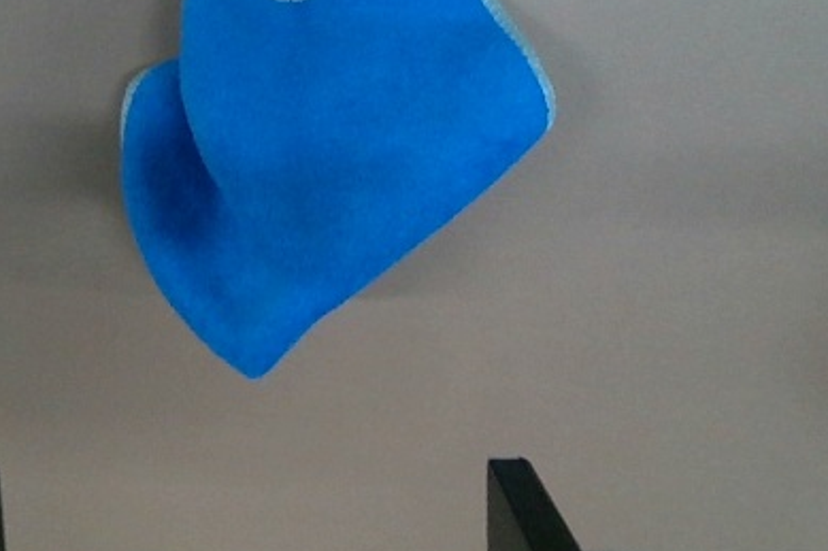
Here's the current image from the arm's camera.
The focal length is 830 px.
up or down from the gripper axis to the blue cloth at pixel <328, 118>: up
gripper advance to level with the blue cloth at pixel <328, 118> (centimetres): 15
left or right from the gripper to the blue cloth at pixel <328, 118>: right
